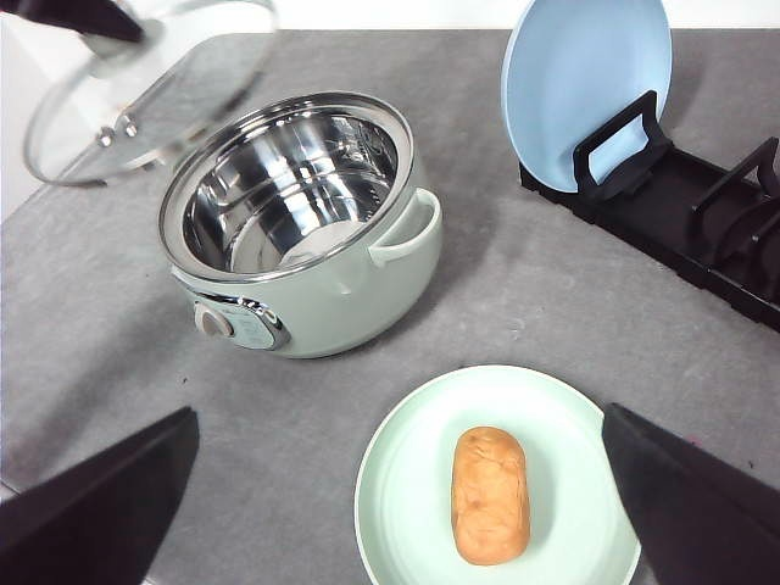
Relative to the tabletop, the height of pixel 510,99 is 12.9 cm.
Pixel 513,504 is 5.3 cm above the tabletop.
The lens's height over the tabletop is 42.2 cm.
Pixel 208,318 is 9.3 cm above the tabletop.
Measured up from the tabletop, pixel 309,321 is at 7.9 cm.
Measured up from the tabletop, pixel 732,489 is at 33.4 cm.
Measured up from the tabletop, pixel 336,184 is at 5.7 cm.
